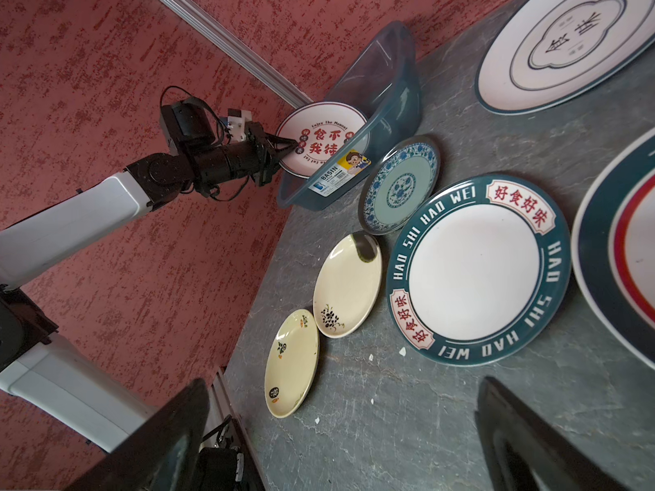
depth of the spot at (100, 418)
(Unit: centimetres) About 35.2 centimetres.
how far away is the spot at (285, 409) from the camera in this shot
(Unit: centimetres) It's roughly 41.6 centimetres from the lens.
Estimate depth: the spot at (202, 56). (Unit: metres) 0.699 metres or so.
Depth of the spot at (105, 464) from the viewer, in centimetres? Close to 6.7 centimetres.
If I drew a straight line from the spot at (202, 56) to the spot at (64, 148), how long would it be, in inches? About 14.4 inches.
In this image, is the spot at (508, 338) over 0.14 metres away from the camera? yes
